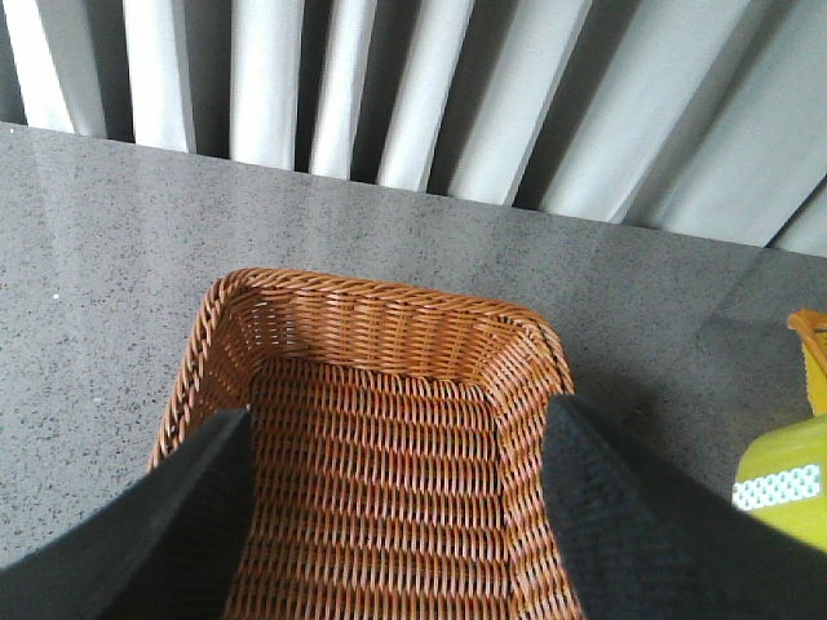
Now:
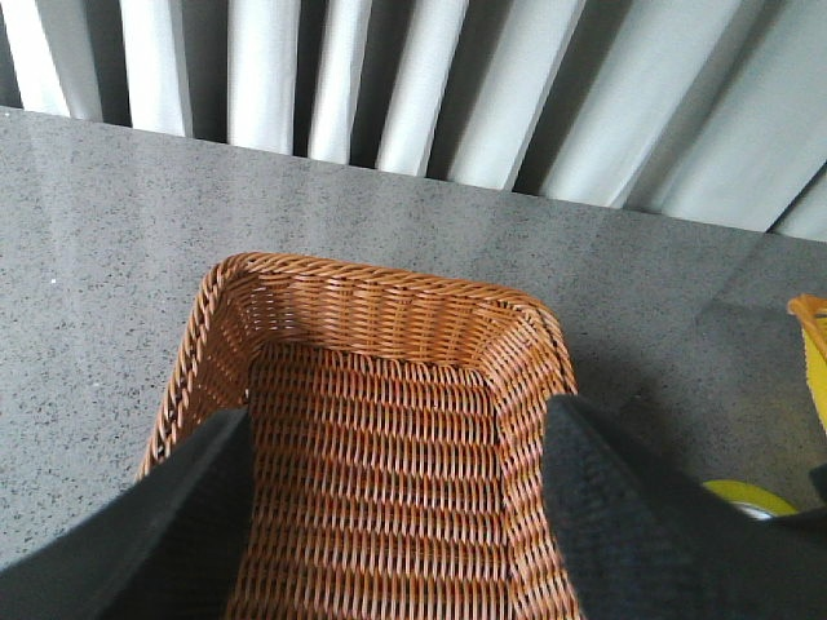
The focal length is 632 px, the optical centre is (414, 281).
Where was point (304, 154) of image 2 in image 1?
[305, 169]
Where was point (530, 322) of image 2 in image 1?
[530, 337]
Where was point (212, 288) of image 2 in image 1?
[214, 303]
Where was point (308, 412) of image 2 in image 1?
[309, 427]
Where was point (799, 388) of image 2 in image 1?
[799, 402]
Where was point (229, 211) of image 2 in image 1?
[231, 226]
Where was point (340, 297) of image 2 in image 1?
[341, 312]
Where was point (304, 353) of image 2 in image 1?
[305, 368]
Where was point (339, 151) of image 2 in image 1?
[340, 167]
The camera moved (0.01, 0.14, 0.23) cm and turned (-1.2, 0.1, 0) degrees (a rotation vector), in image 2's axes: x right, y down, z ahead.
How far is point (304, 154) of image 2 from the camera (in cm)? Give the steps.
Same point in image 1: (305, 169)
Lens distortion: small
Without the rotation = (305, 169) rotated by (1.2, -0.1, 0) degrees = (303, 155)
Shift in x = 303 - 304 = -1 px, too small to triangulate
Depth ~ 64.7 cm
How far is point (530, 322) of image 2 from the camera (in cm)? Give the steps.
Same point in image 1: (530, 337)
Lens distortion: small
Without the rotation = (530, 337) rotated by (1.2, -0.1, 0) degrees = (529, 324)
Shift in y = 324 - 322 = 2 px, too small to triangulate
Depth ~ 45.0 cm
